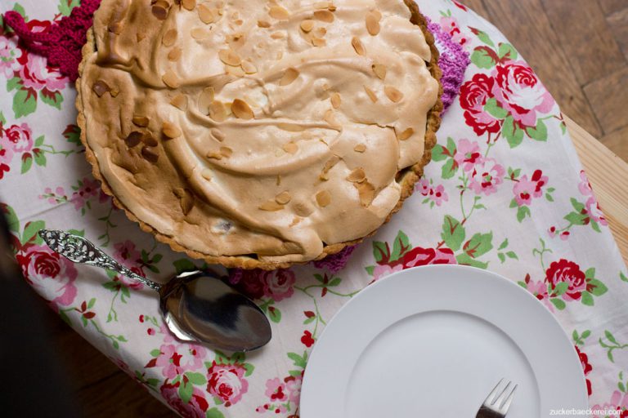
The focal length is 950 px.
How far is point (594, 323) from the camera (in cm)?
78.0
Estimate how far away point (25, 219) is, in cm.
76.7
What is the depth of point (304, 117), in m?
0.70
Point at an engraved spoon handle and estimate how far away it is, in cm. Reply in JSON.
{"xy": [87, 254], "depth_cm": 74.7}
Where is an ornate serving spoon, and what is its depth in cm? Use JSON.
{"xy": [184, 300], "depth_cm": 75.8}
